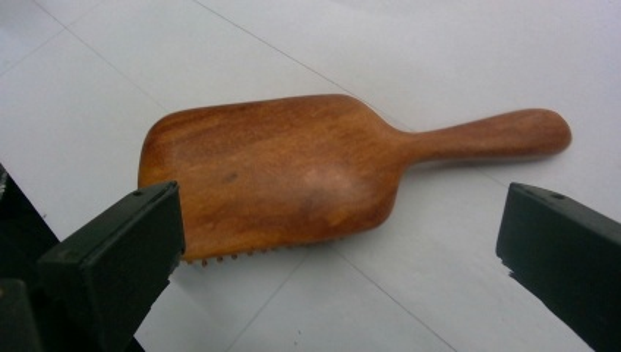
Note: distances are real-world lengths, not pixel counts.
the spot at pixel (46,216) to the spot at pixel (232,147) straight line: 154 mm.
measured depth of the spot at pixel (46,216): 212 mm.
the spot at pixel (46,122) distance from lens: 245 mm.
the spot at pixel (236,260) distance from viewpoint: 187 mm.
the spot at pixel (296,254) z-depth: 184 mm.
the spot at pixel (425,123) farther than the spot at pixel (232,147) by: 50 mm.
distance from the spot at pixel (506,56) to the spot at pixel (296,254): 199 mm.
